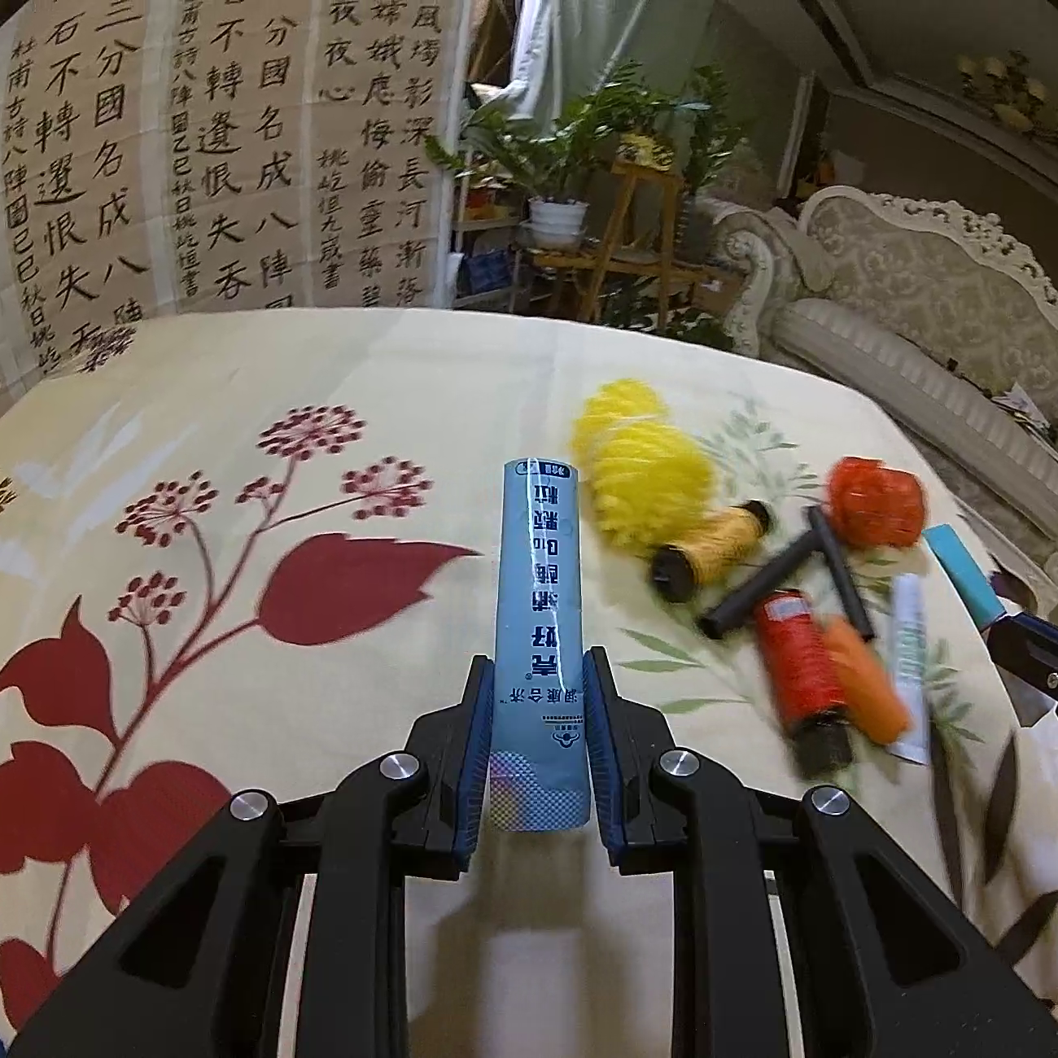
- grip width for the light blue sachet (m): 0.020
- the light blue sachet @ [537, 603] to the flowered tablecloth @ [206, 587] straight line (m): 0.140
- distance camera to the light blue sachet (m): 0.113
